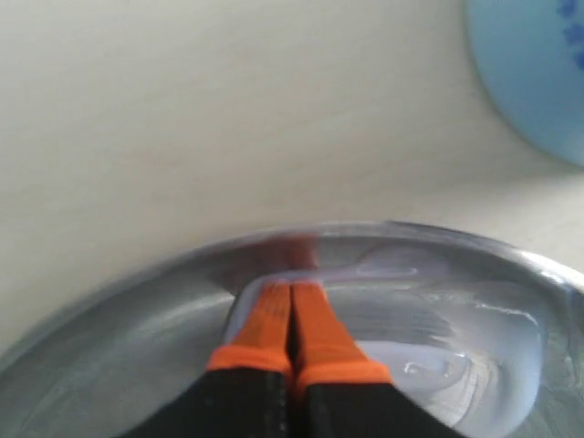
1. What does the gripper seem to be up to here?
It seems to be picking up or putting down a pale, shiny object in a metal dish.
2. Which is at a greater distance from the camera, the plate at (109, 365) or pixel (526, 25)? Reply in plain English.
The plate at (109, 365) is the more distant one.
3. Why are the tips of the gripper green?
They're orange, not green.
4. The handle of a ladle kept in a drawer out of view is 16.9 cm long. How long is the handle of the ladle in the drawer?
The ladle's handle is 16.9 cm long.
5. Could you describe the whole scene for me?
A gripper with bright tips reaches into a rounded silver metal dish holding a pale, translucent, glossy object. The dish sits on a light-coloured surface, and part of a light blue rounded item with darker blue star-like marks shows in the top right corner.
